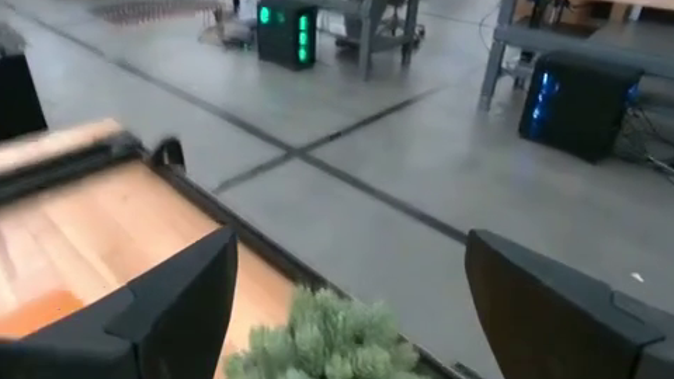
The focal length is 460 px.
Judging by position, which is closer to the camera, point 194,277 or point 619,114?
point 194,277

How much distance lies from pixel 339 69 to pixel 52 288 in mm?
3488

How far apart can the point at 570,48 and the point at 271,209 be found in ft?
6.835

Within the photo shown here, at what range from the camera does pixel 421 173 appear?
2513 mm

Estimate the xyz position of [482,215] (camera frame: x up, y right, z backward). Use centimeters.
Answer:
(-12.3, 68.5, -221.2)

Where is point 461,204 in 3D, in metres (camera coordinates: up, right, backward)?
(-0.072, 0.606, -2.284)

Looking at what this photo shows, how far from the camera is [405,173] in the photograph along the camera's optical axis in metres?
2.501

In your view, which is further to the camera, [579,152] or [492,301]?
[579,152]

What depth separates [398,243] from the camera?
1.993 meters

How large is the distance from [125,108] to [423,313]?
7.379 feet

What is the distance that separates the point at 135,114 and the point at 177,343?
118.80 inches

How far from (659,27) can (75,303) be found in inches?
136.19

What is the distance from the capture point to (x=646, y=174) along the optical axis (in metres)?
2.635

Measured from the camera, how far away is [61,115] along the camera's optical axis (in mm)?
2670

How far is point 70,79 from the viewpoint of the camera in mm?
3186

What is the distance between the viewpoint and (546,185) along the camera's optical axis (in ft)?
8.120

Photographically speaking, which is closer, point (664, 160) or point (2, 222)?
point (2, 222)

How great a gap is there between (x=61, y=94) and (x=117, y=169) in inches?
107.26

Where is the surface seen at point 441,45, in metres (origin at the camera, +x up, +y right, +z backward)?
(1.411, 1.016, -4.499)

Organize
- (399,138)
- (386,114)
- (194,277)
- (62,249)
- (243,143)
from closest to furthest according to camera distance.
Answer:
(194,277), (62,249), (243,143), (399,138), (386,114)

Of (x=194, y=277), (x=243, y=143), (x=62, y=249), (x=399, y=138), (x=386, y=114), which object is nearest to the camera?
(x=194, y=277)

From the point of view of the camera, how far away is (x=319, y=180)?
2385mm

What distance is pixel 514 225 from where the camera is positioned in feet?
7.092
